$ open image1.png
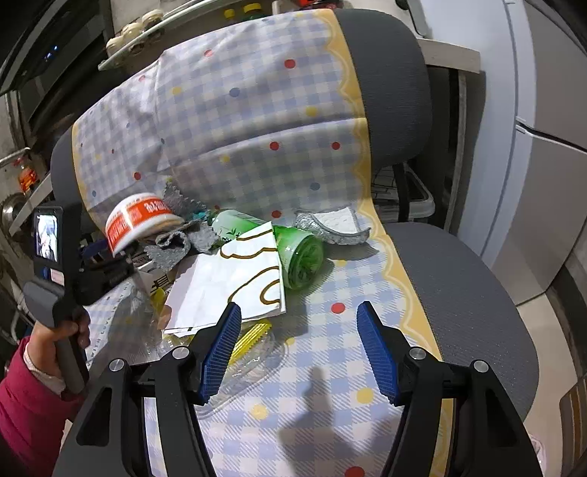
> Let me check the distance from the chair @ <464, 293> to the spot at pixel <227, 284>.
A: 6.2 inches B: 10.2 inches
B
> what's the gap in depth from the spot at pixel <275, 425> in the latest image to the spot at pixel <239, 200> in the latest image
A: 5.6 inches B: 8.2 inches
B
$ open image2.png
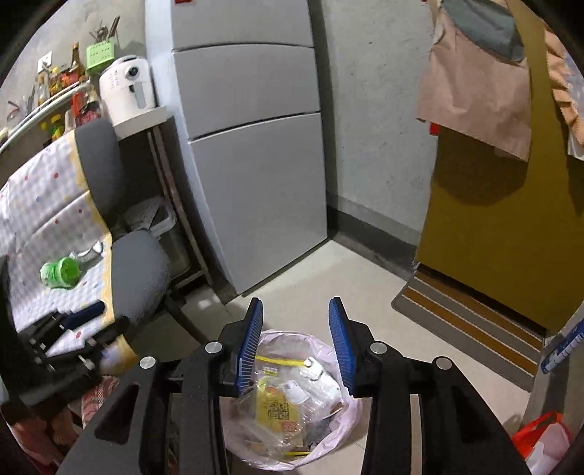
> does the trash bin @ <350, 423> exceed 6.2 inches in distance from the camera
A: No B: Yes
B
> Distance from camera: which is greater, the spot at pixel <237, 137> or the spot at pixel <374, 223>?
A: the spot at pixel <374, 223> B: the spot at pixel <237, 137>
A
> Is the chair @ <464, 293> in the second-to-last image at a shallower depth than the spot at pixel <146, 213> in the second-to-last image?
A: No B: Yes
B
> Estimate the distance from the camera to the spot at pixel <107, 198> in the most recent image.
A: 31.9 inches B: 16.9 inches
B
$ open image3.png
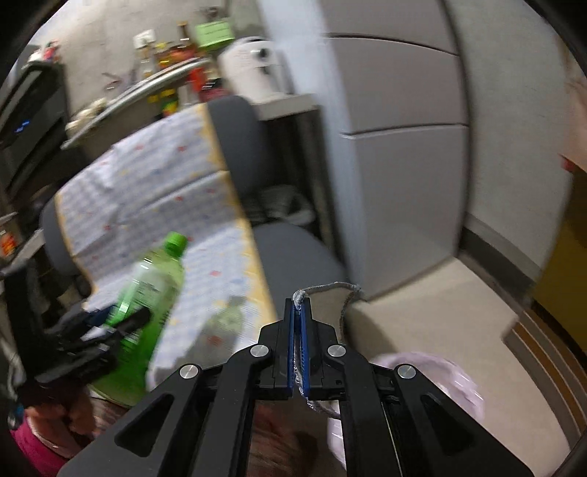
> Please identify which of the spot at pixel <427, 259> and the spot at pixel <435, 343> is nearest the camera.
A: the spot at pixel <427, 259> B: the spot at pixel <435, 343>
B
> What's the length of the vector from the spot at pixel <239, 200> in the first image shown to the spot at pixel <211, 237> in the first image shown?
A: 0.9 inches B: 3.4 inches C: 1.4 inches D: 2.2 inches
B
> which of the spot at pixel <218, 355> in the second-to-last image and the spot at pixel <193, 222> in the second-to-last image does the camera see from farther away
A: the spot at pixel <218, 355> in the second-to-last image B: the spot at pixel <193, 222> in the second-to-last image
B
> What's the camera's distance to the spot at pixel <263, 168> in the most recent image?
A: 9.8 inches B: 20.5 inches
B
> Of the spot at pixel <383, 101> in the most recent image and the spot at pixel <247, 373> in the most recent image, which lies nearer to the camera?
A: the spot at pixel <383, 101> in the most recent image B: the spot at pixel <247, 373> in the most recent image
B
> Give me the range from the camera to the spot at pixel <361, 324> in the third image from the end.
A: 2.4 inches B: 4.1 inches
B
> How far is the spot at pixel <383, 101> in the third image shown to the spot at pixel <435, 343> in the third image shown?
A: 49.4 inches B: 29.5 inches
B
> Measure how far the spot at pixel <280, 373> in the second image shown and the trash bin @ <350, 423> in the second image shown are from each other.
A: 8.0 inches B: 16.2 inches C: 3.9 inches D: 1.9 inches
A
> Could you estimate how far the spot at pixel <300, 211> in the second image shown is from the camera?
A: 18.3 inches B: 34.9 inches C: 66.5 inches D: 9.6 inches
B
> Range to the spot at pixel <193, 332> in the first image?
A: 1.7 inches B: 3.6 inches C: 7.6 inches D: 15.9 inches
C
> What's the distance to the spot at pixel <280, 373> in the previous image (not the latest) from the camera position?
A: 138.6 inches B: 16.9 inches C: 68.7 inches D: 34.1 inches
B
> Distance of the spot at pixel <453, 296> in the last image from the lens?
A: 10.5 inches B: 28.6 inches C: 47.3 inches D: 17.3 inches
B
